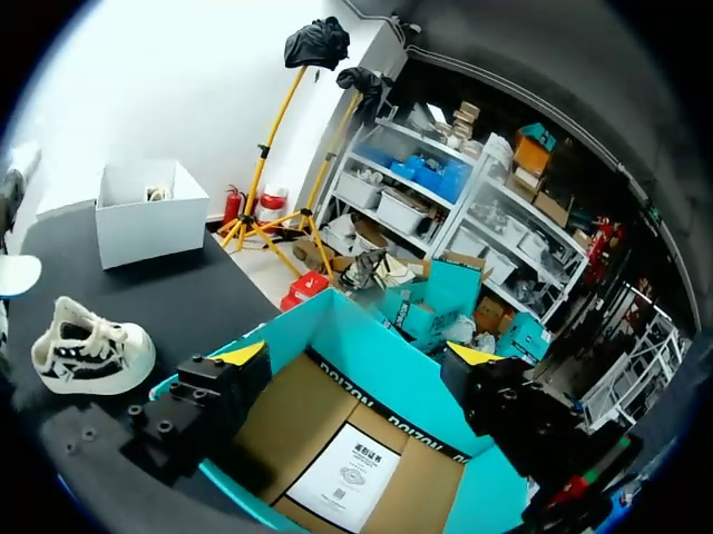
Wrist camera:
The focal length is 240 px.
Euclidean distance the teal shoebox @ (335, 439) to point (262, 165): 146 cm
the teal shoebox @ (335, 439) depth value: 28 cm
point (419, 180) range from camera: 187 cm
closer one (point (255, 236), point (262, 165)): point (262, 165)
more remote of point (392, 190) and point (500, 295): point (392, 190)
